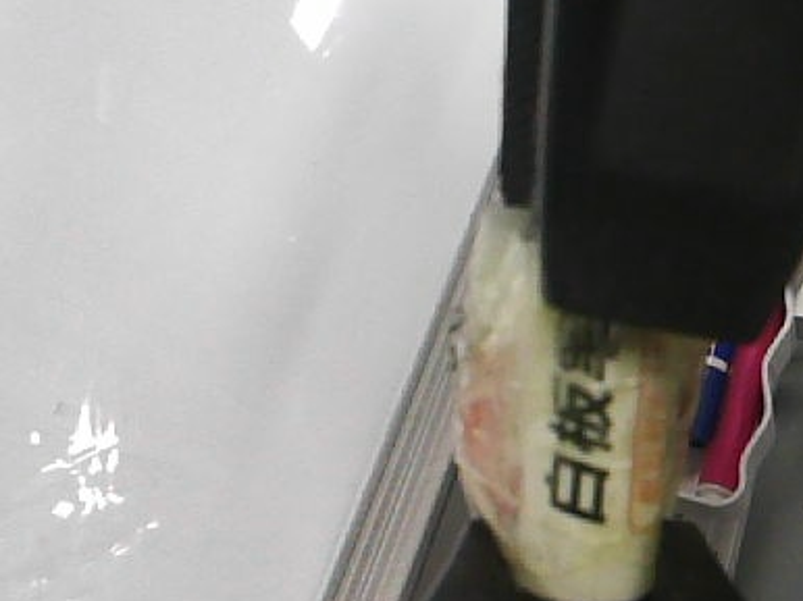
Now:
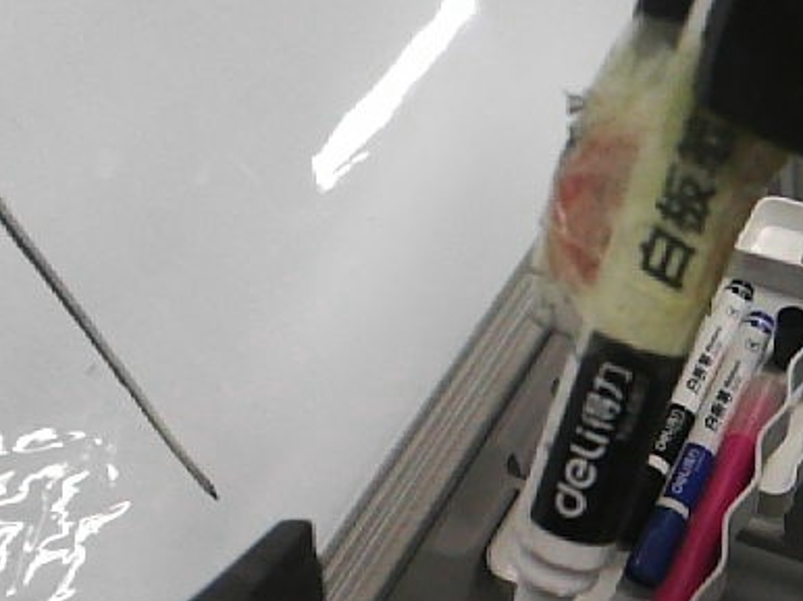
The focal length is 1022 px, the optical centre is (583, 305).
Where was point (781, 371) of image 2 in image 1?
hidden
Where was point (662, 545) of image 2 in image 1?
[708, 403]
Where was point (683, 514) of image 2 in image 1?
[722, 369]
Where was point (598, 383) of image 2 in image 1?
moved
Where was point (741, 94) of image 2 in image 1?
moved
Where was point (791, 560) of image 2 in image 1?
out of view
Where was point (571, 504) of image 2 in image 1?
moved
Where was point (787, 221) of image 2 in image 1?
hidden
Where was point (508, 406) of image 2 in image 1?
hidden
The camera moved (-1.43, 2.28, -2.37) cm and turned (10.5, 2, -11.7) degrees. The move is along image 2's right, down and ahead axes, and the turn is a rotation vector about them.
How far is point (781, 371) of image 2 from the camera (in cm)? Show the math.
Same point in image 1: hidden, so can't triangulate
Depth: about 47.1 cm
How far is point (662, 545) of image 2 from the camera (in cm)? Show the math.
Same point in image 1: (708, 403)
Lens distortion: small
Without the rotation = (708, 403) rotated by (-10.5, -2, 11.7) degrees = (633, 617)
Shift in y = 617 - 545 = 72 px
Pixels from centre = 617 - 305 = 312 px
Depth = (focal length * move down - pixels from centre * move ahead) / shift = (1022 * 2.28 - 312 * (-2.37)) / 72 = (2330.16 - (-739.44)) / 72 = 3069.6 / 72 = 42.6 cm
